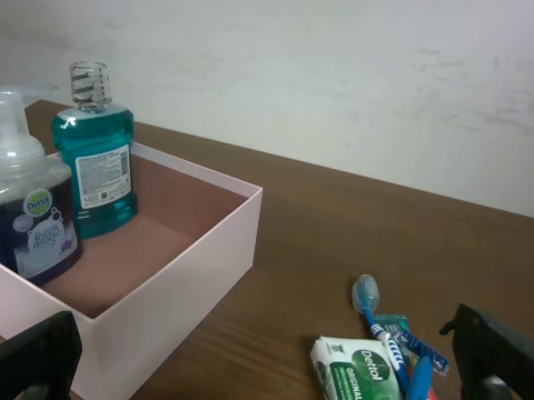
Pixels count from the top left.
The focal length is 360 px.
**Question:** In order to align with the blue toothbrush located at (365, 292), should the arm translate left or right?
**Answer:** Right

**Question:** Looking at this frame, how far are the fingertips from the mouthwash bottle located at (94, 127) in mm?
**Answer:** 290 mm

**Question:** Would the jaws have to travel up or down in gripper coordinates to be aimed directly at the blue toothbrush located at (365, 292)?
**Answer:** Down

